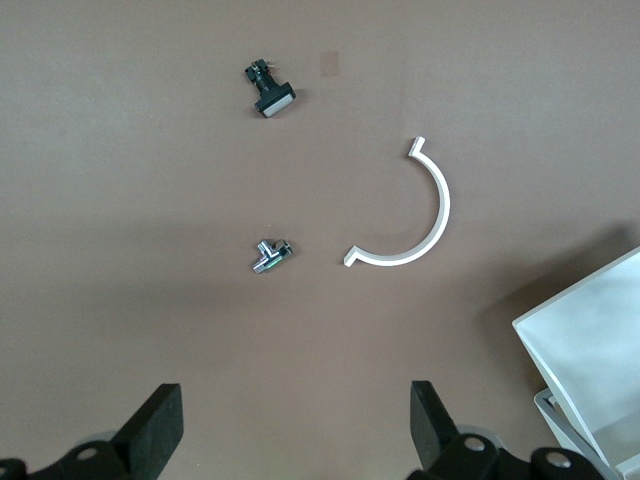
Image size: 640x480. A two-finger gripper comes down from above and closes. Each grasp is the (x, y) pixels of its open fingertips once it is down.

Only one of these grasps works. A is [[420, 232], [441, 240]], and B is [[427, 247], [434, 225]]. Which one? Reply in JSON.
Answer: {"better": "A", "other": "too_narrow"}

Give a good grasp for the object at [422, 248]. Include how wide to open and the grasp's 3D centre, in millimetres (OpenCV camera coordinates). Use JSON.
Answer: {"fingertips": [[423, 227], [443, 238]], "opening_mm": 32, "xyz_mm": [152, -16, 533]}

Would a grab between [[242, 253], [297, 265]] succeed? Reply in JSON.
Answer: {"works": true}

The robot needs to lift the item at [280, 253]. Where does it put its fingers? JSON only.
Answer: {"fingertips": [[256, 234], [279, 268]]}

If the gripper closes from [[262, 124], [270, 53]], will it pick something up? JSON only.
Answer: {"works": true}

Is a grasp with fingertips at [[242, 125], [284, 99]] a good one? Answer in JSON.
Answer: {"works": false, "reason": "finger_hits_object"}

